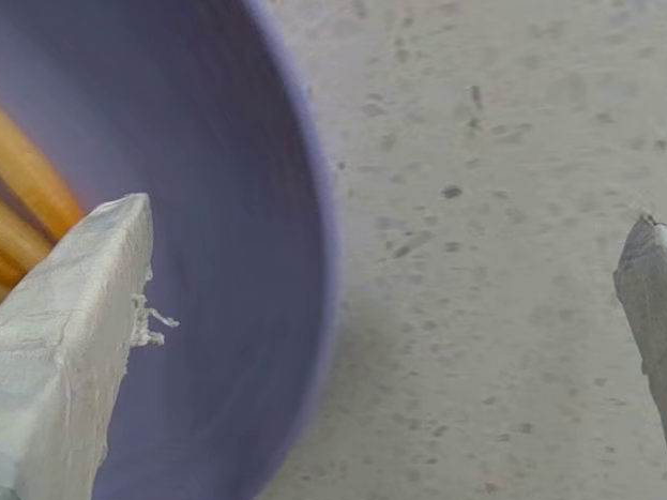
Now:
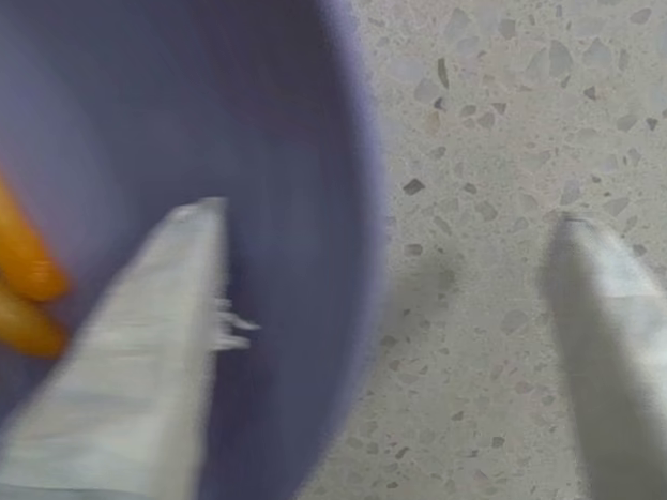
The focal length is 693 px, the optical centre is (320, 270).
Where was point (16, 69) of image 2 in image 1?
[142, 86]
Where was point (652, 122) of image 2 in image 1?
[662, 143]
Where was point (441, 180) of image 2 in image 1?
[476, 187]
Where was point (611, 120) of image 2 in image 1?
[625, 140]
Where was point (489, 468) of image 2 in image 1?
[520, 452]
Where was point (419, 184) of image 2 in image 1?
[457, 190]
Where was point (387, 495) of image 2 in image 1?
[426, 470]
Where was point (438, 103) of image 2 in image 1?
[473, 122]
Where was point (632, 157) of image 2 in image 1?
[644, 173]
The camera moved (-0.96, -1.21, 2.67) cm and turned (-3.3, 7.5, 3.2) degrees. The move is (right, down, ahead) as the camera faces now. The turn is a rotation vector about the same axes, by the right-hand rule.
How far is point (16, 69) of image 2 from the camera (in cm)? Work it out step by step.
In image 1: (142, 86)
Lens distortion: small
With the camera's turn undone = (142, 86) rotated by (3.3, -7.5, -3.2) degrees = (25, 47)
Disparity in y = 47 - 69 = -22 px
Pixels from centre = 47 - 270 = -223 px
Depth = (focal length * move down - pixels from centre * move ahead) / disparity = (693 * (-1.21) - (-223) * 2.67) / (-22) = (-838.53 - (-595.41)) / (-22) = -243.12 / (-22) = 11.1 cm
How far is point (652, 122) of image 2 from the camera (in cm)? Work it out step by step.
In image 1: (662, 143)
Lens distortion: small
With the camera's turn undone = (662, 143) rotated by (3.3, -7.5, -3.2) degrees = (551, 93)
Disparity in x = 551 - 652 = -101 px
Pixels from centre = 551 - 320 = 231 px
Depth = (focal length * move right - pixels from centre * move ahead) / disparity = (693 * (-0.96) - 231 * 2.67) / (-101) = (-665.28 - 616.77) / (-101) = -1282.05 / (-101) = 12.7 cm
